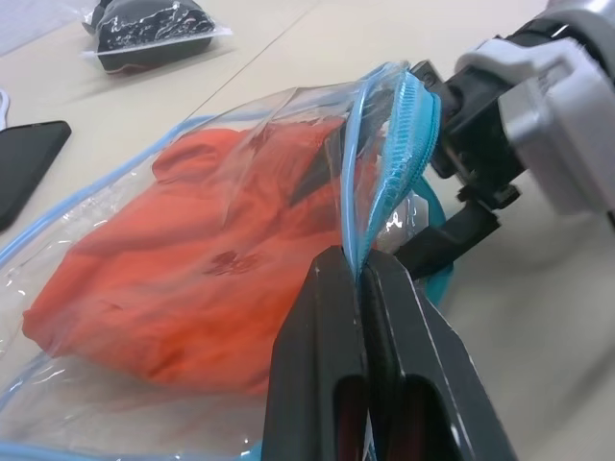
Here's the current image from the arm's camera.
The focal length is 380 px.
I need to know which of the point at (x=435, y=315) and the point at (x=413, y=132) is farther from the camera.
The point at (x=413, y=132).

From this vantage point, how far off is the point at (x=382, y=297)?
About 69 mm.

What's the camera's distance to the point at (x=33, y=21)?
About 540 mm.

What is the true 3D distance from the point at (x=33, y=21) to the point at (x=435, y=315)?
About 708 mm.

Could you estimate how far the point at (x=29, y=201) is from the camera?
About 307 mm.

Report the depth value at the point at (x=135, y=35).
About 421 mm.

